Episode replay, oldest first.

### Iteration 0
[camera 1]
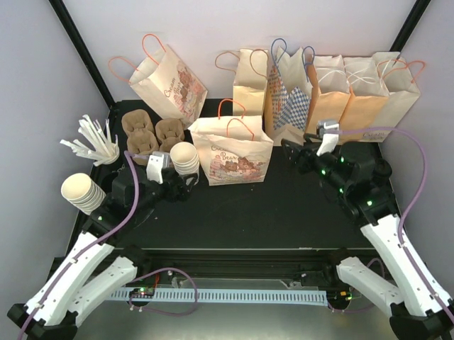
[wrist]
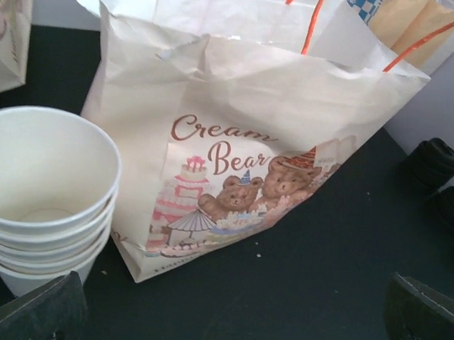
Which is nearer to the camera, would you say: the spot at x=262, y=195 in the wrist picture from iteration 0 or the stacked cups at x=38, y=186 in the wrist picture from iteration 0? the stacked cups at x=38, y=186 in the wrist picture from iteration 0
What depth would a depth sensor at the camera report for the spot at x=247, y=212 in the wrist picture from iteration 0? 329 mm

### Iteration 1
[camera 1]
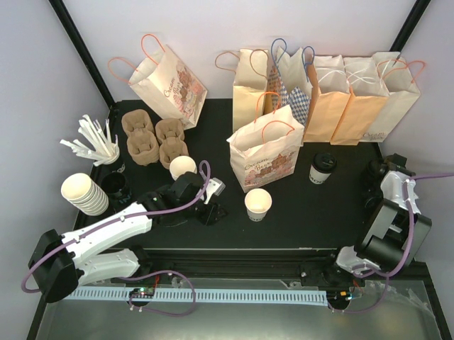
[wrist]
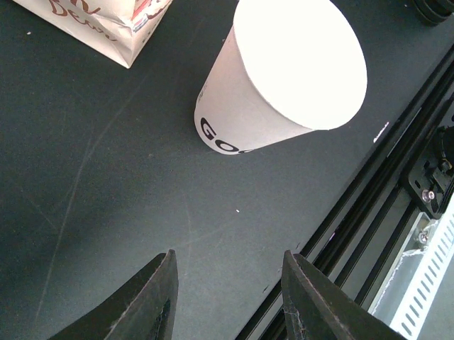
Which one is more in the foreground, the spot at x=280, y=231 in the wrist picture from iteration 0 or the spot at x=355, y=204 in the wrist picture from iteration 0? the spot at x=280, y=231 in the wrist picture from iteration 0
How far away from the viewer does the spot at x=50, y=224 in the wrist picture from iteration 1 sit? 179 mm
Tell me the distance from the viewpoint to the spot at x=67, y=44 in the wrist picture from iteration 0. 541 mm
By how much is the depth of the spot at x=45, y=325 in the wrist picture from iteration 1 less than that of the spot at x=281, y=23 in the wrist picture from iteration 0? 124 mm
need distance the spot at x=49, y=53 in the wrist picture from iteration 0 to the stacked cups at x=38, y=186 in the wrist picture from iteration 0 358 mm
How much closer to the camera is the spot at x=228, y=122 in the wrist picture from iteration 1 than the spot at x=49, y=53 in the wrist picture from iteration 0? 333 mm
